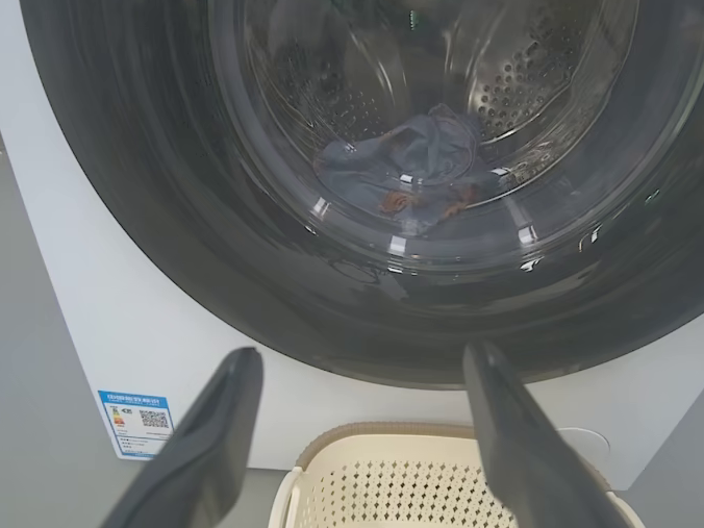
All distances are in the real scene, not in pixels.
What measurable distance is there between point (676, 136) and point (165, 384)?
0.445 metres

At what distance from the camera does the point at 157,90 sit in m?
0.303

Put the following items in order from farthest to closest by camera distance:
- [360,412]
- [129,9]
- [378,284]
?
[360,412], [378,284], [129,9]

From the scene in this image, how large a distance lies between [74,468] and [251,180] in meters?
0.412

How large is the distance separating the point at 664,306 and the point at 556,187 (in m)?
0.109

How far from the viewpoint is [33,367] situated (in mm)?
660

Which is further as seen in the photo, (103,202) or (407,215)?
(407,215)

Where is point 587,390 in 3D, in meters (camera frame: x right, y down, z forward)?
(0.218, 0.117, 0.459)

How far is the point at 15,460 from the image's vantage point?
1.819 feet

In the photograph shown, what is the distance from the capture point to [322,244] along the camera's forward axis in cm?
36.5

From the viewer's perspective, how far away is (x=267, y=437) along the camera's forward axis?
51.4cm

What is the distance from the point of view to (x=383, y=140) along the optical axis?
1.385 feet

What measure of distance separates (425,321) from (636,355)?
21.0cm

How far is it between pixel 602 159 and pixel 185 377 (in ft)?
1.257

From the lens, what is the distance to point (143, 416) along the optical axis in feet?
1.642

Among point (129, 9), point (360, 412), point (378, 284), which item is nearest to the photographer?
point (129, 9)

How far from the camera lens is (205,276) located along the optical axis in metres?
0.352

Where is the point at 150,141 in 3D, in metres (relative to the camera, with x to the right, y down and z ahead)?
(-0.120, -0.073, 0.311)

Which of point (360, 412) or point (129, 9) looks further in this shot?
point (360, 412)

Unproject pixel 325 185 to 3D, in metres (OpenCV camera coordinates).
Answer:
(-0.021, -0.063, 0.417)

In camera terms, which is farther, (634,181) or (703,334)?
(703,334)

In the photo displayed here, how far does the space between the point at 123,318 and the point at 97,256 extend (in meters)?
0.061

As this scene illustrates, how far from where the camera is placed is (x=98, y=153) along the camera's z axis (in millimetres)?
303
